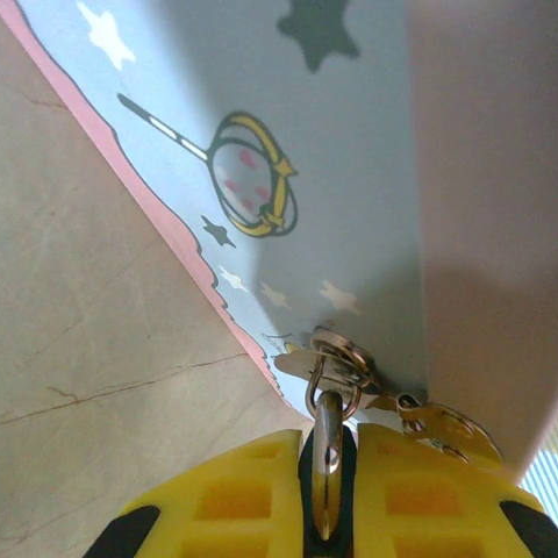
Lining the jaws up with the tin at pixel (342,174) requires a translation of 0 cm to the right and 6 cm up.
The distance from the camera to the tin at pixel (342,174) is 5 cm.
